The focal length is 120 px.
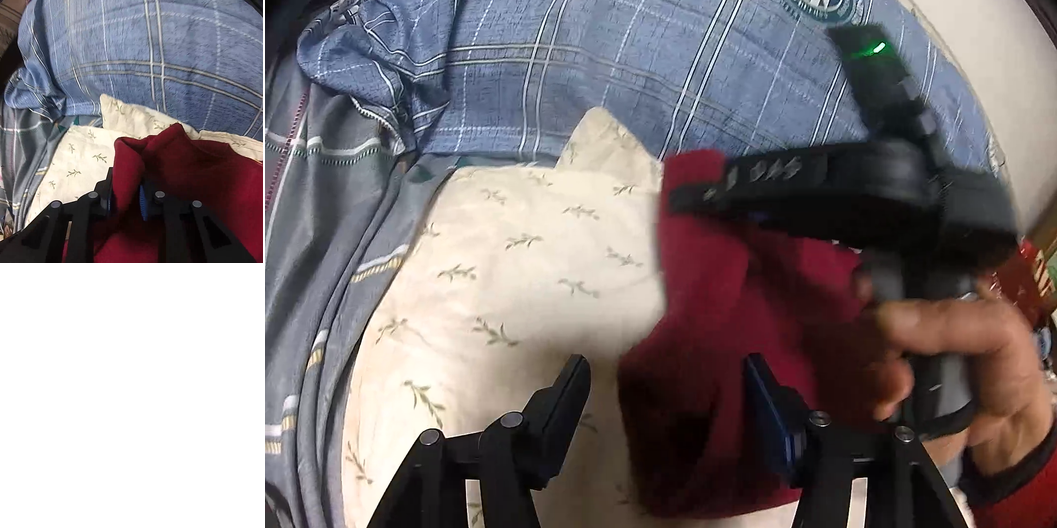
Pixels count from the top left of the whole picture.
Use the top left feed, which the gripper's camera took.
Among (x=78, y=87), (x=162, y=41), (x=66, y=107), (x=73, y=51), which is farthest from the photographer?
(x=66, y=107)

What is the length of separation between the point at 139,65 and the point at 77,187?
0.621 ft

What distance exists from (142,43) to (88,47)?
4.13 inches

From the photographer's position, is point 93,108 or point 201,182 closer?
point 201,182

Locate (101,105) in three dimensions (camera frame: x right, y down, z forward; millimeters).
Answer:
(-53, -47, 213)

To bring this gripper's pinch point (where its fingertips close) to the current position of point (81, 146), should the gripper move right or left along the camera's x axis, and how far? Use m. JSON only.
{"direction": "left", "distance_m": 0.071}

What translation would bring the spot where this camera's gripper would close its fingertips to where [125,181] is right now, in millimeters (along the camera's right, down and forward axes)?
(3, -6, -39)

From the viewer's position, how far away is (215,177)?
0.360 feet

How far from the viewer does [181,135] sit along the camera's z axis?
0.15 meters

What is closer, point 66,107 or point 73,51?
point 73,51

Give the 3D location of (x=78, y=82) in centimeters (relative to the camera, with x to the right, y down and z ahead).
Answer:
(-11.5, -10.9, 24.0)

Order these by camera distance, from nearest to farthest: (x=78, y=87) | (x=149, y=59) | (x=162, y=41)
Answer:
(x=162, y=41) < (x=149, y=59) < (x=78, y=87)

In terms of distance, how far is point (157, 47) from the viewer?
0.455 feet

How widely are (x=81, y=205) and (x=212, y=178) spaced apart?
13.0 cm

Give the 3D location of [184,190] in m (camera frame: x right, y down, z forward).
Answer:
(0.057, 0.061, 0.112)

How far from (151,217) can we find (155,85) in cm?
16.7

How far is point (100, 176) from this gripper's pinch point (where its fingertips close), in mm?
36

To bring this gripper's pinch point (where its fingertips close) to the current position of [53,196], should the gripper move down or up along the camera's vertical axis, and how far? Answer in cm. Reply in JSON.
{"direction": "down", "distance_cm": 4.7}

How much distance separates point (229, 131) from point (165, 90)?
4.76 inches

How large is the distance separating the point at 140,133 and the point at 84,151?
0.280ft

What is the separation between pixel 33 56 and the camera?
20.6cm

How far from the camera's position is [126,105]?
0.613ft

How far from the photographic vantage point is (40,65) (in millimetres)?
227

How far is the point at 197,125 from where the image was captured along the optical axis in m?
0.17

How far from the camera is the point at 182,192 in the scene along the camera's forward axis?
4.39 inches

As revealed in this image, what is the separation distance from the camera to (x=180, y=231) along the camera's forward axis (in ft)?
0.15

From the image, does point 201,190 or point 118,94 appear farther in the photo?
point 118,94
